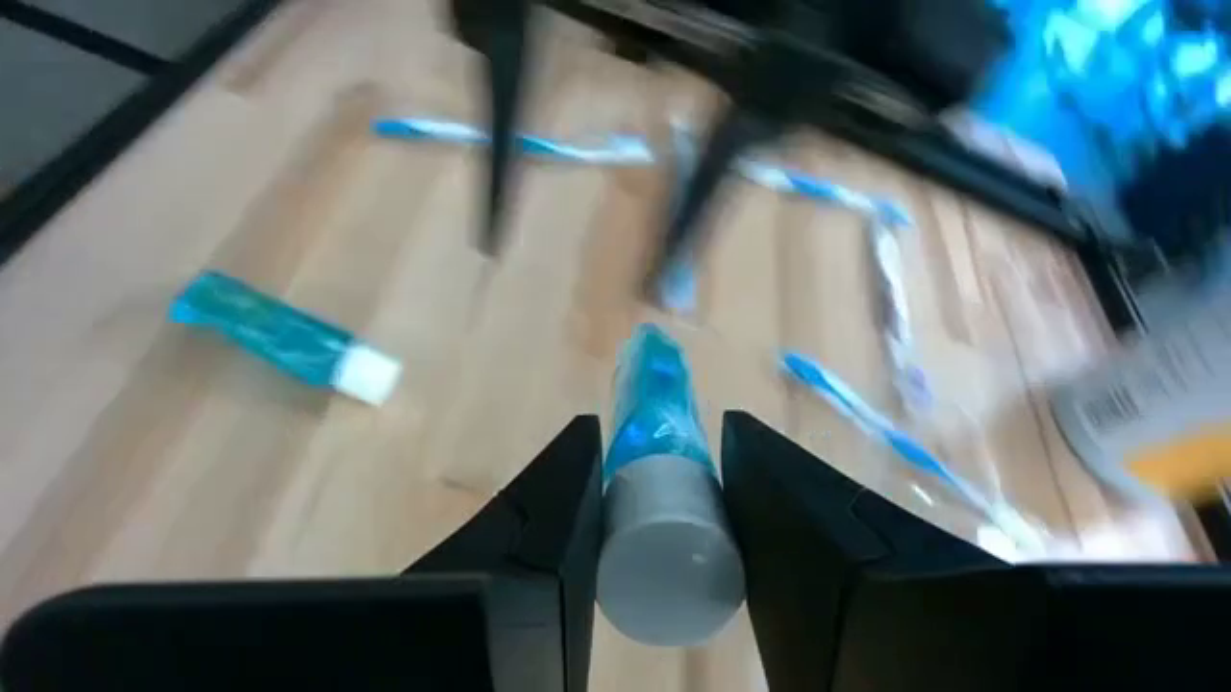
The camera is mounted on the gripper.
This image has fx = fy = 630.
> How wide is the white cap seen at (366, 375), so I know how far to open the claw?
To fit around the white cap seen at (366, 375), the fingers should spread 2.3 centimetres.
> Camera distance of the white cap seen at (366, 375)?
Looking through the camera, the white cap seen at (366, 375) is about 26.6 centimetres away.
